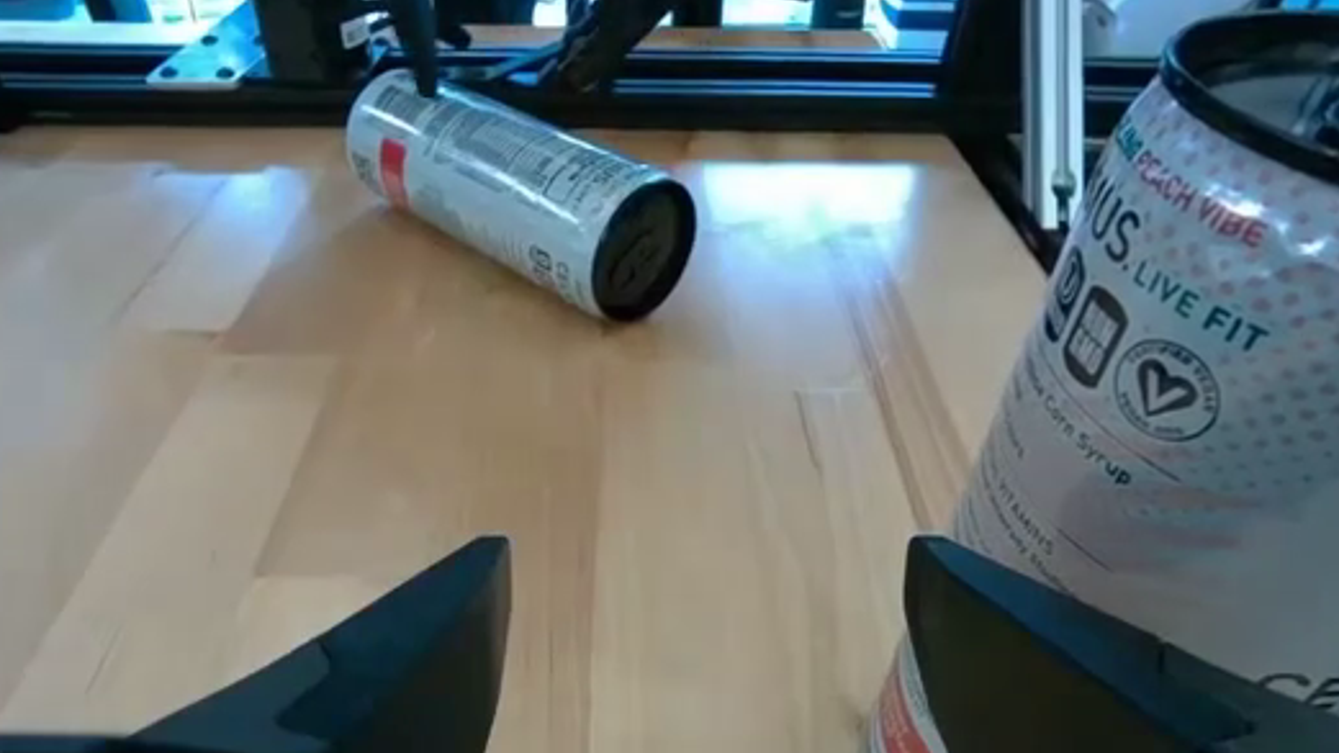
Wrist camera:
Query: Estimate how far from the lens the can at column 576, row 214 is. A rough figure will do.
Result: 11 inches
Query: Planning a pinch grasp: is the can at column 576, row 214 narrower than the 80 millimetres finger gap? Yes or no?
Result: yes
